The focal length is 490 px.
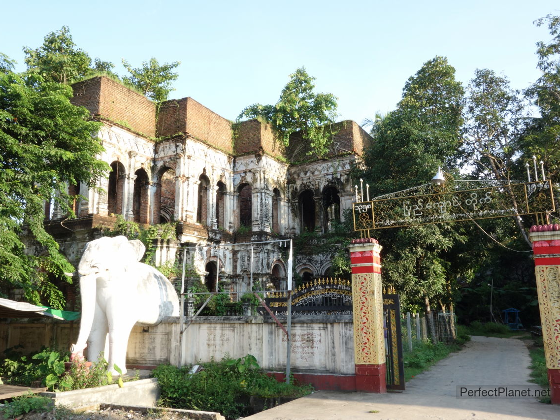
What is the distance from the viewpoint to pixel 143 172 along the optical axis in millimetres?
17015

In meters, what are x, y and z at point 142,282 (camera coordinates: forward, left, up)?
(9.85, 2.77, -1.45)

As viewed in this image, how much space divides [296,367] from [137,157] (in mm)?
10375

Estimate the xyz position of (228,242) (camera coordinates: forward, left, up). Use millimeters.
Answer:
(17669, 1859, -1149)

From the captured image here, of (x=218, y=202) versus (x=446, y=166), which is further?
(x=218, y=202)

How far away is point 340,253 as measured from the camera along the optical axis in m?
15.2

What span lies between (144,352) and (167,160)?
8.28 m

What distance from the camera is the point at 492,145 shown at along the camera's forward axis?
54.8 feet

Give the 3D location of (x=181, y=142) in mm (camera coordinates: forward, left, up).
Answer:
(16638, 3340, 2287)

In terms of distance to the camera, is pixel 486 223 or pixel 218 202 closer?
pixel 486 223

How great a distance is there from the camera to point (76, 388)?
7.54 meters

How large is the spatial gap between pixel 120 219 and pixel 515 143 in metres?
13.3

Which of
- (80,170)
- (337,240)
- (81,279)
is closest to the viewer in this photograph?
(81,279)

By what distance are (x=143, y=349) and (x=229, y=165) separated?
9.78 meters

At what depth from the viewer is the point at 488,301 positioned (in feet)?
101

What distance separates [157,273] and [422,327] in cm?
866

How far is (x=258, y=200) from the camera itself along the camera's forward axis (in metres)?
18.3

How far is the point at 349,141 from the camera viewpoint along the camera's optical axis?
18918mm

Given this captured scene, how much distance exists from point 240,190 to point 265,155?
1810 millimetres

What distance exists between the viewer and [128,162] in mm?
16042

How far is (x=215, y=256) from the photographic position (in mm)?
16771

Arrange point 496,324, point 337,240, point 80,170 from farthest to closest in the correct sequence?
point 496,324, point 337,240, point 80,170

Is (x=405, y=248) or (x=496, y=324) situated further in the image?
(x=496, y=324)
